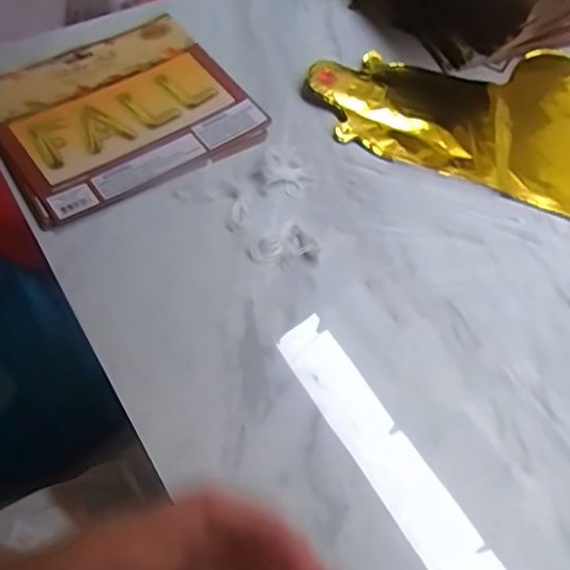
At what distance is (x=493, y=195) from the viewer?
1.634ft

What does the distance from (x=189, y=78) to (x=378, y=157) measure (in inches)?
6.99

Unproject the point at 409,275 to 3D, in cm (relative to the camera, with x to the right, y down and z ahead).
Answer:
(9.1, -0.5, 44.6)

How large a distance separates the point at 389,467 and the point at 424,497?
0.086 feet

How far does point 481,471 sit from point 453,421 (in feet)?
0.114

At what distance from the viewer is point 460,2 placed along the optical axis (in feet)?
1.811

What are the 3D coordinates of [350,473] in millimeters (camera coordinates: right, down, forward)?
(40, 116, 360)

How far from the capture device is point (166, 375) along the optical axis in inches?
15.44

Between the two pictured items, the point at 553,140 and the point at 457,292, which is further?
the point at 553,140

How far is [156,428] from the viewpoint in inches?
14.79

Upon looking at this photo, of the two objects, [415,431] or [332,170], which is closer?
[415,431]

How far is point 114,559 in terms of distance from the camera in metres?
0.222

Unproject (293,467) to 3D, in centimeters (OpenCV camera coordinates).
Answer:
(0.5, 11.5, 36.5)

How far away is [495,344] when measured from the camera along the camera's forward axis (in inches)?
16.80

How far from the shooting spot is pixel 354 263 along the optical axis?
1.455 feet

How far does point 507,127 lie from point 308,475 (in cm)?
35.7

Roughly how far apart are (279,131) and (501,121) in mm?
198

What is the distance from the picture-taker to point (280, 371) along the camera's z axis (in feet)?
1.288

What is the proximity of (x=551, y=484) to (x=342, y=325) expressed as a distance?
0.539ft

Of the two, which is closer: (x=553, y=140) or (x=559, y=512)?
(x=559, y=512)

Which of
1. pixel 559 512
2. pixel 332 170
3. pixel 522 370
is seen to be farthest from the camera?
pixel 332 170

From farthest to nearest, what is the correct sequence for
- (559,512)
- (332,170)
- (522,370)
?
(332,170) > (522,370) > (559,512)

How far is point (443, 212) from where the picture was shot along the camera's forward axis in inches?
18.97
